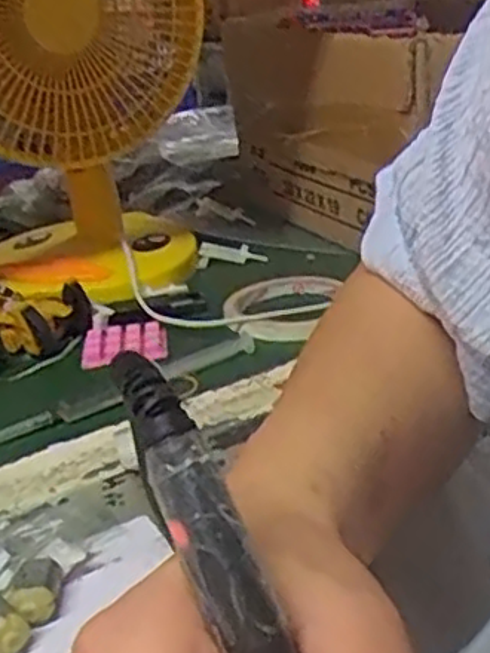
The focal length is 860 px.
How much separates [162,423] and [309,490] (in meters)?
0.074

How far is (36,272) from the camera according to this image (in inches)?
27.48

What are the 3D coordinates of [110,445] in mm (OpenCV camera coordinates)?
(-73, 65, 470)

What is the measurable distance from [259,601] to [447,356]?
7.93 inches

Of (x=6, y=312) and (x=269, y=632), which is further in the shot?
(x=6, y=312)

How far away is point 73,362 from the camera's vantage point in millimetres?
610

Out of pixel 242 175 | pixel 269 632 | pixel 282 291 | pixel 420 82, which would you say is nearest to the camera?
pixel 269 632

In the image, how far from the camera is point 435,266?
0.326 metres

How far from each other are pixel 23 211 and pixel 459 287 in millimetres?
699

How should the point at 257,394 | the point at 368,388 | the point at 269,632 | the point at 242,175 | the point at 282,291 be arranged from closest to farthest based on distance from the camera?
the point at 269,632 < the point at 368,388 < the point at 257,394 < the point at 282,291 < the point at 242,175

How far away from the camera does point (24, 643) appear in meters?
0.363

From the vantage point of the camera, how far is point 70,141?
63.6 centimetres

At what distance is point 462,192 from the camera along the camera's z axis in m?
0.324

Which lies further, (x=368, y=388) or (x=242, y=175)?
(x=242, y=175)

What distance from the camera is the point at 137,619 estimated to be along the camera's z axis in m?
0.173

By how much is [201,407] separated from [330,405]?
21.9 centimetres

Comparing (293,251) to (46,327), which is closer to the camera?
(46,327)

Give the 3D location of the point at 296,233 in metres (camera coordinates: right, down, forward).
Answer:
(0.046, -0.084, 0.772)

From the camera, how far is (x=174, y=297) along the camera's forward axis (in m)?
0.671

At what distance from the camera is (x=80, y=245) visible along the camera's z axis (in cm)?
76.5

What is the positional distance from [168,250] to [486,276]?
1.482 ft

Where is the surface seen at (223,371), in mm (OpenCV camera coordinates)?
(-14, 30, 568)

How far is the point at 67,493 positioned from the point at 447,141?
260mm
